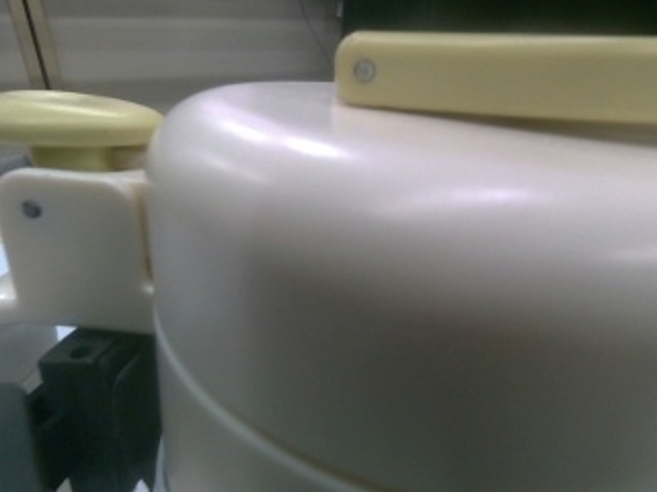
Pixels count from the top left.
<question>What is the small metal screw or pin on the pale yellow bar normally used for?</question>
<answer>It is used to hold parts together.</answer>
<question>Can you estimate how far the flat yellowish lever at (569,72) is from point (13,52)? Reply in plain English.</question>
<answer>My estimate is 1.355 meters.</answer>
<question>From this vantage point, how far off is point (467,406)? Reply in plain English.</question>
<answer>About 0.044 meters from the camera.</answer>
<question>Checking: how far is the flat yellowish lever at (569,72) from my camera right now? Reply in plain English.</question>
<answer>It's about 0.052 meters away.</answer>
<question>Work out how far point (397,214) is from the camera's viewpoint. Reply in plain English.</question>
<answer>Roughly 0.043 meters.</answer>
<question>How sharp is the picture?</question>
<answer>The picture is somewhat soft and blurry, with little fine detail.</answer>
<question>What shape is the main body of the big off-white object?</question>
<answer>Cylindrical with a rounded top edge</answer>
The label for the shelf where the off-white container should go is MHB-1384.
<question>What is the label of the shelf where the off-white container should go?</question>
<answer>MHB-1384</answer>
